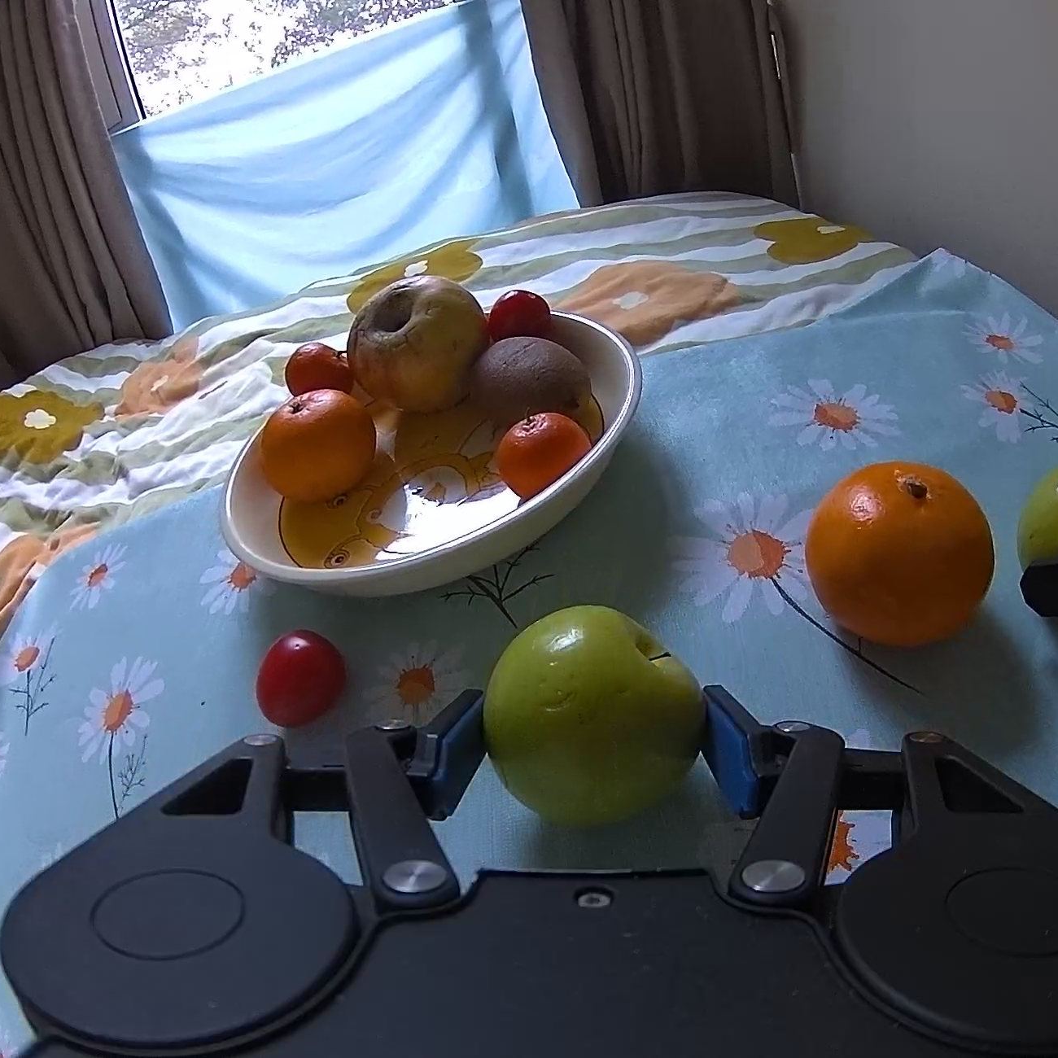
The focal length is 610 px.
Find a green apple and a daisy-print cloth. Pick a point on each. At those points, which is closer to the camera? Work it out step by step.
Green apple: at (592, 718), depth ≈ 12.0 cm
Daisy-print cloth: at (122, 674), depth ≈ 22.2 cm
Comparison: 12.0 < 22.2
Closer to the camera: green apple
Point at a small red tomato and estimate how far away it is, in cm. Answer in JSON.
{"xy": [303, 670], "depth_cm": 18.3}
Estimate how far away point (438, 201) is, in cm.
128.3
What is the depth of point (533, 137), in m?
1.222
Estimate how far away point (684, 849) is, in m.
0.147
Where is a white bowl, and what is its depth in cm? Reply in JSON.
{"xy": [434, 519], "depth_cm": 24.4}
